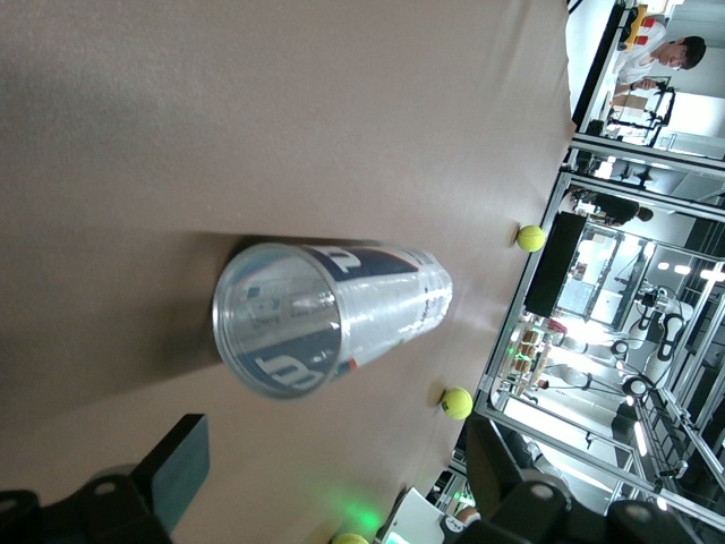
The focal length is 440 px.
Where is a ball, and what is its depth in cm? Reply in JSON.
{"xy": [457, 401], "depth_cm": 94.4}
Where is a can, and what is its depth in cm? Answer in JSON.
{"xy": [303, 314], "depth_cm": 25.0}
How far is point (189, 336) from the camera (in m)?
0.216
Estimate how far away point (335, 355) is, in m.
0.205
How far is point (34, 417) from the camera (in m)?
0.159
